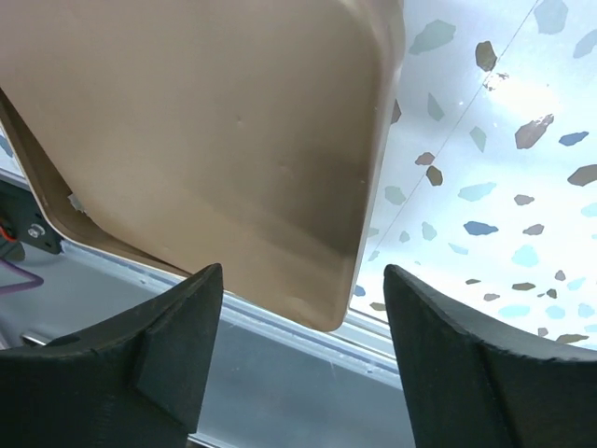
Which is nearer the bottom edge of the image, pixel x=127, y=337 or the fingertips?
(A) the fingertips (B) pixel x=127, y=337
(B) pixel x=127, y=337
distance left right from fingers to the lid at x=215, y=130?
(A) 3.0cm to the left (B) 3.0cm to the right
(A) 3.0cm to the left
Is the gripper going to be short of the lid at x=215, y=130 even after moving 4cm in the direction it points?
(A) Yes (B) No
(B) No
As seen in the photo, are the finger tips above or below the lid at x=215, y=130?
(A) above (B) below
(B) below
